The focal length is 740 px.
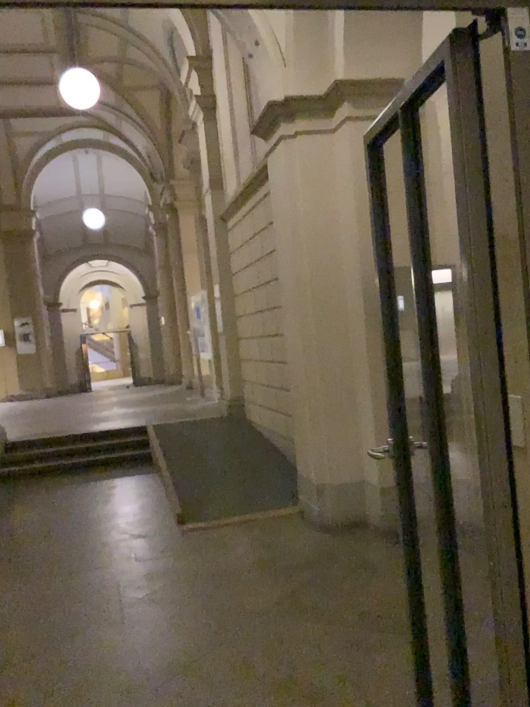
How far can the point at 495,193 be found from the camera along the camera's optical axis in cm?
167

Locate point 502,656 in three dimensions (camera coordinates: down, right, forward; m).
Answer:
(0.72, 0.57, 1.75)

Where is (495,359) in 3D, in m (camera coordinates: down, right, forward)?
(0.01, 0.53, 1.68)

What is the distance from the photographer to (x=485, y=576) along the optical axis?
6.17ft

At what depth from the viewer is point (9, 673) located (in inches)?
134

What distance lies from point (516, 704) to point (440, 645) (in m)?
0.50

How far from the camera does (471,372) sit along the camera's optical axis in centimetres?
176

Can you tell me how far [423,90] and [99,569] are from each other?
3.87 meters

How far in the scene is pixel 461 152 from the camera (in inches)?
65.9

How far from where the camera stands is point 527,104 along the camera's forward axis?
156 centimetres

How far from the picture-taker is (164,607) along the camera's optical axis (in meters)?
4.02

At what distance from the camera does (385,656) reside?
10.5 feet

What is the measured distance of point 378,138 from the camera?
209 centimetres

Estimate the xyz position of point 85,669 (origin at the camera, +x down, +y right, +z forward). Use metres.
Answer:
(1.42, -0.81, 3.35)

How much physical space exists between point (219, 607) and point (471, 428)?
2.52 meters
